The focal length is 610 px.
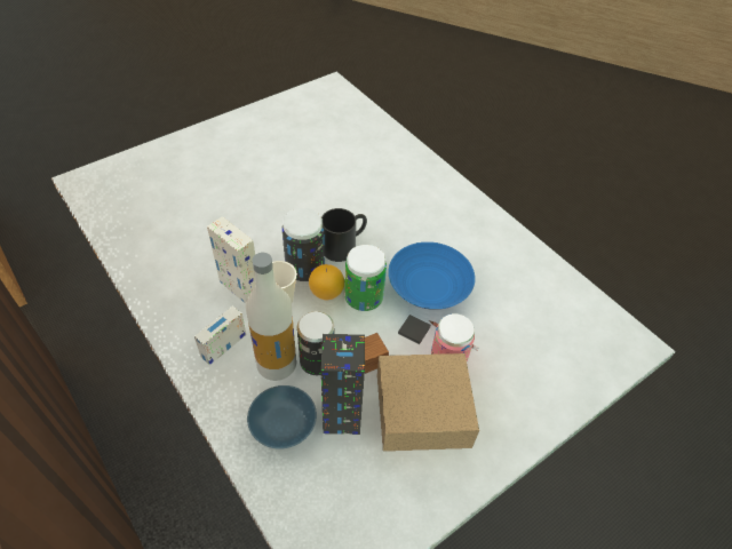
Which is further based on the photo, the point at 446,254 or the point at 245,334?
the point at 446,254

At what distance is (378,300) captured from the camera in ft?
4.017

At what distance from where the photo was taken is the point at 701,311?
2089 mm

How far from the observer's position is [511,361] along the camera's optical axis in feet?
3.872

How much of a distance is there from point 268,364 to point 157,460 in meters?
0.798

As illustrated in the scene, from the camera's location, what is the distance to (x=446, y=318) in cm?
112.2

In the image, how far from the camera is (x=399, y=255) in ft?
4.258

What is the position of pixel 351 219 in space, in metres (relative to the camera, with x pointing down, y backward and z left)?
(-0.119, -1.305, 0.031)

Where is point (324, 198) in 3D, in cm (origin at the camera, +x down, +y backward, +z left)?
(-18.1, -144.9, 10.0)

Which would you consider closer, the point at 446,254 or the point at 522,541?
the point at 446,254

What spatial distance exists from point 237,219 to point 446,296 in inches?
20.10

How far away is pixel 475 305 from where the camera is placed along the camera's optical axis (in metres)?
1.263

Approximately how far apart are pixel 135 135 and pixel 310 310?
67.70 inches

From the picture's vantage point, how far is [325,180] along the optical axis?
1.490 meters

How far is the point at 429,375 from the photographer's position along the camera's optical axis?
1.072m

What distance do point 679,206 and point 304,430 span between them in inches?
78.16

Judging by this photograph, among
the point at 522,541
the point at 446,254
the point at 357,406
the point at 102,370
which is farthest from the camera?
the point at 102,370
